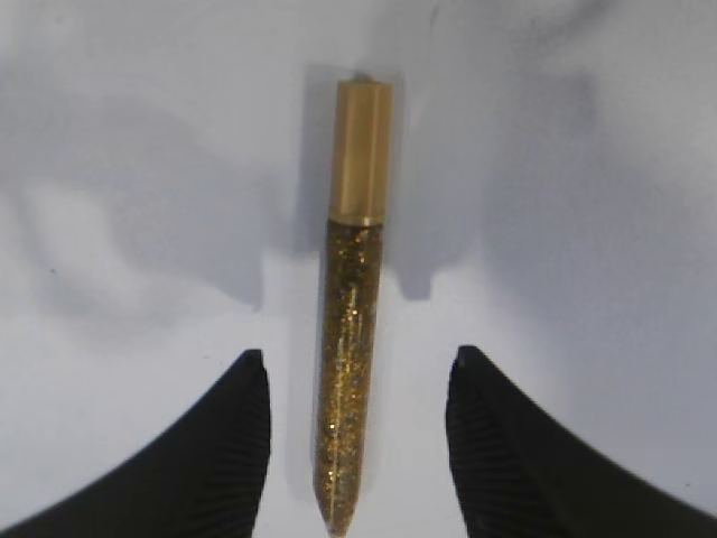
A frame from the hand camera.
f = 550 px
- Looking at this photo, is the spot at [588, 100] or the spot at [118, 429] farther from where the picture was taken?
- The spot at [118, 429]
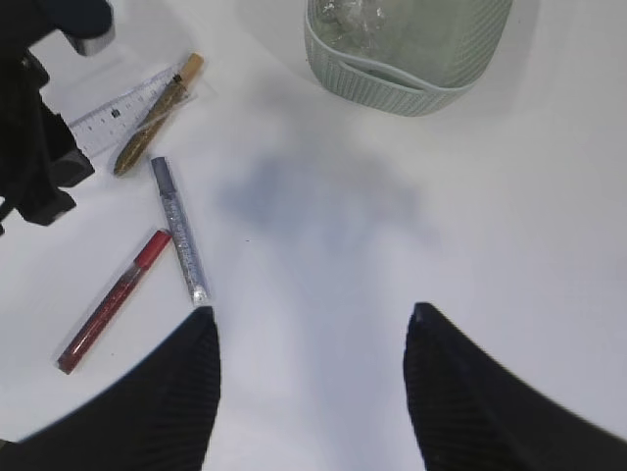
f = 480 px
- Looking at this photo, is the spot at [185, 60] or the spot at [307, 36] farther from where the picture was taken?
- The spot at [185, 60]
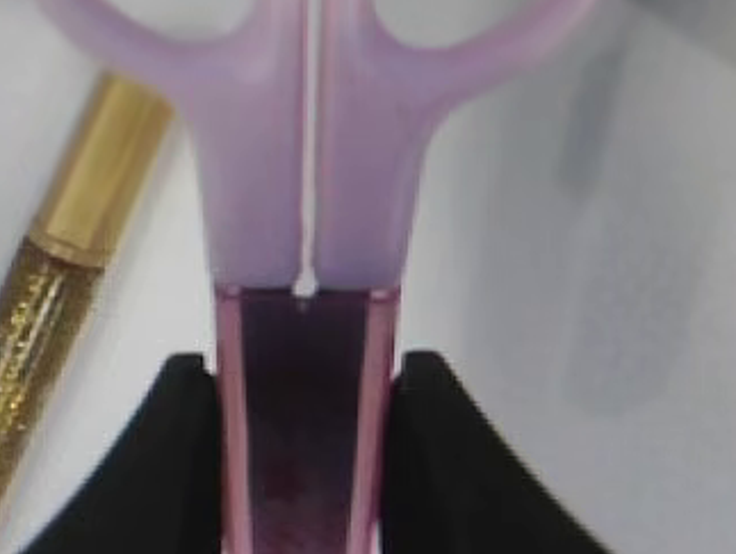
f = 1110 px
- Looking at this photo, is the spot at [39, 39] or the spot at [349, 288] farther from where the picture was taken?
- The spot at [39, 39]
